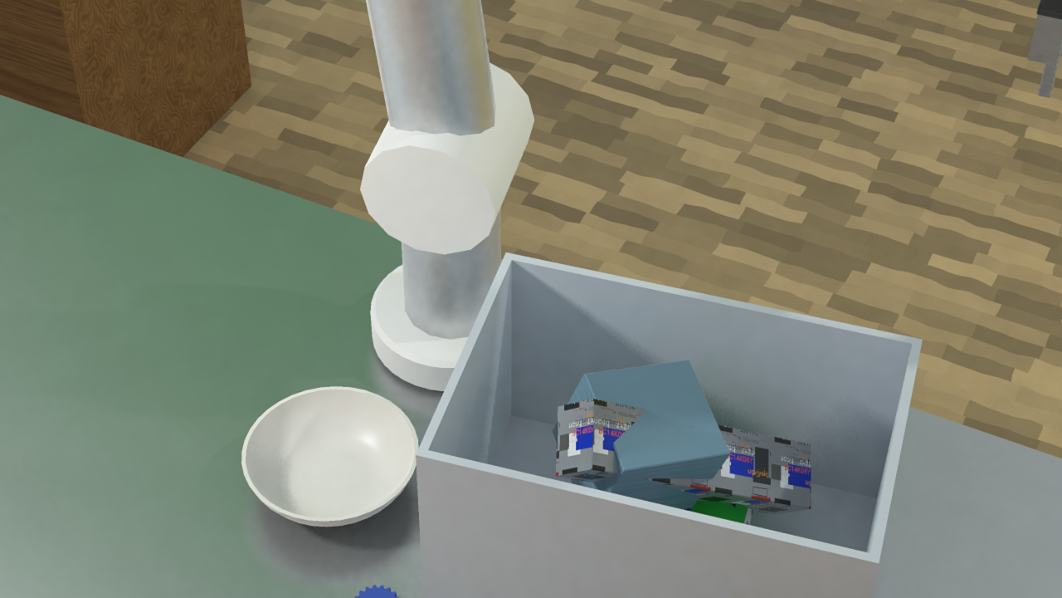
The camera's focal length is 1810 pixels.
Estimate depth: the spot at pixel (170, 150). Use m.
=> 2.87 metres
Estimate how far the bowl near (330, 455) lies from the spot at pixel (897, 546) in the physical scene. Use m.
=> 0.43 metres
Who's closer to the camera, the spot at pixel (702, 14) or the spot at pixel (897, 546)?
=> the spot at pixel (897, 546)
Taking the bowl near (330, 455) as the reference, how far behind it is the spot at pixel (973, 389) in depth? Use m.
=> 1.19 metres
